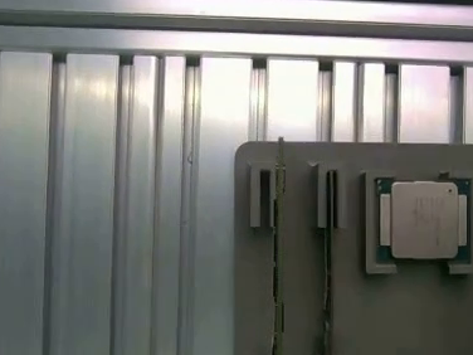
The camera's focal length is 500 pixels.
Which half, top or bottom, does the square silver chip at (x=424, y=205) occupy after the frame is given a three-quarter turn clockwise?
top
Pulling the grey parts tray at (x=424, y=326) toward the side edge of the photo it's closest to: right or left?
right
